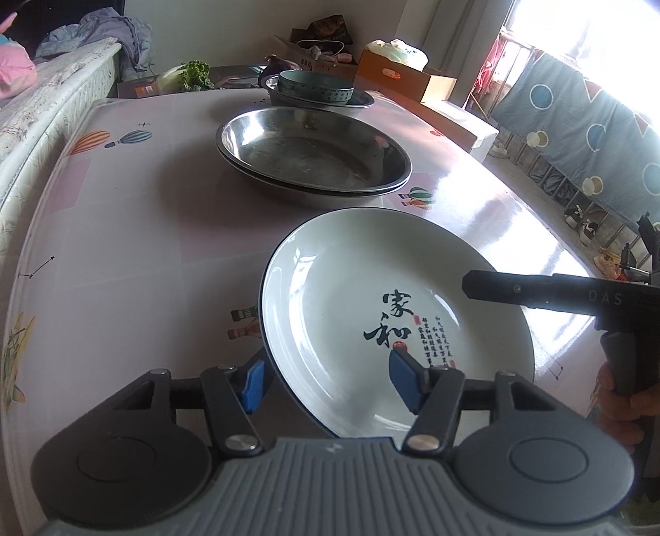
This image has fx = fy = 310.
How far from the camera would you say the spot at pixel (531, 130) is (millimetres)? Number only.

1825

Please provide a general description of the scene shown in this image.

The image shows an indoor room with a table covered by a shiny, pale pink cloth, on which several dishes are arranged in a line leading away from the camera. A bed stands along the left side, and bright light enters from the upper right. Boxes and assorted household items are visible in the background.

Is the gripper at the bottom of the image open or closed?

The gripper is open, with a clear gap between its two jaws.

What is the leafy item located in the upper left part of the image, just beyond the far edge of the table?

It is a leafy green vegetable with a pale stem, resembling a cabbage.

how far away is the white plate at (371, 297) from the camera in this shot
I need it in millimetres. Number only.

195

